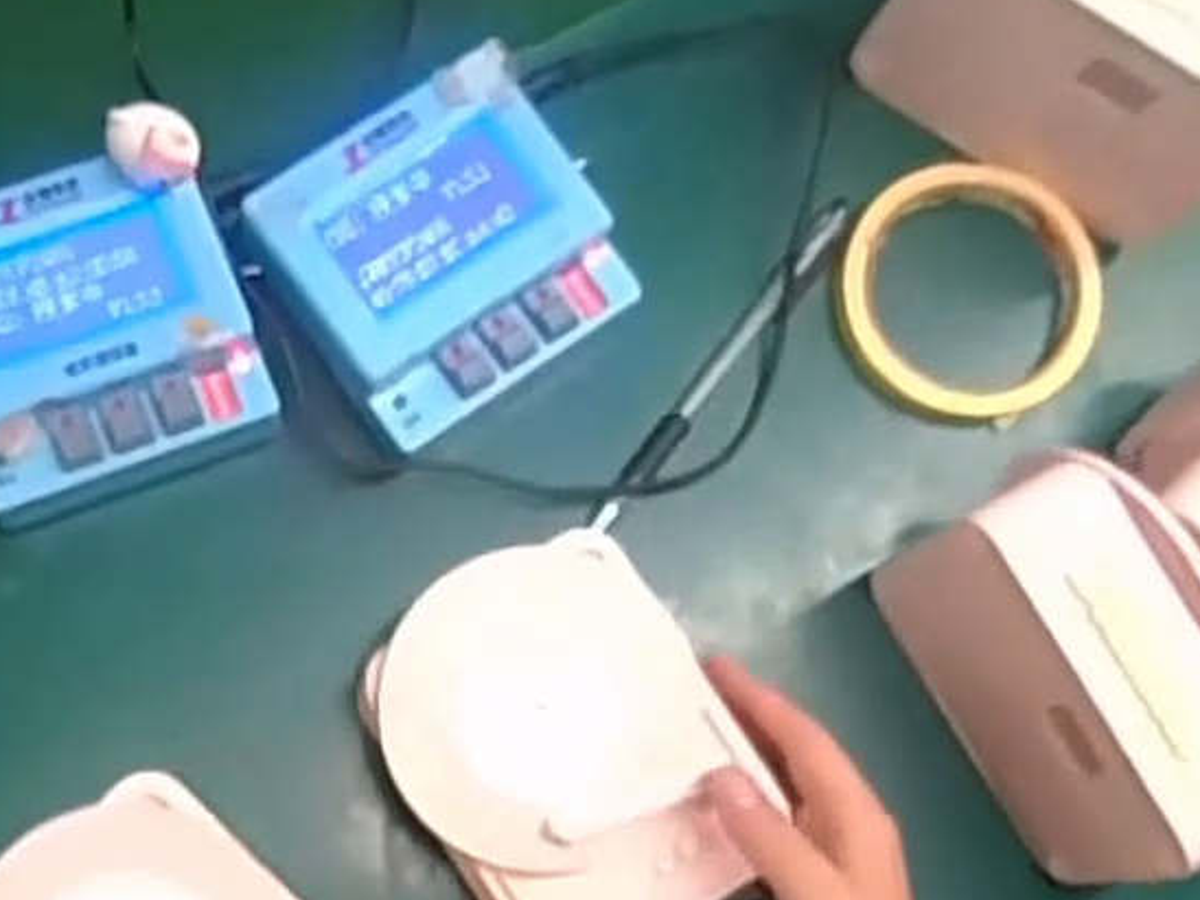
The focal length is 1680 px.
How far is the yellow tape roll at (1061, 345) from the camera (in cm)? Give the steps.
Edge pixels: (832, 292), (1104, 292)
Physical size ≈ 9.7 cm
Apparent size = 1104 - 832 = 272 px
Depth = focal length · physical size / apparent size = 1680 · 9.7 / 272 = 59.9 cm
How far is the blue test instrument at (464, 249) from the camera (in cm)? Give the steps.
Edge pixels: (311, 340), (582, 163)
Physical size ≈ 11.0 cm
Apparent size = √((582 - 311)² + (340 - 163)²) = 324 px
Depth = focal length · physical size / apparent size = 1680 · 11.0 / 324 = 57.0 cm
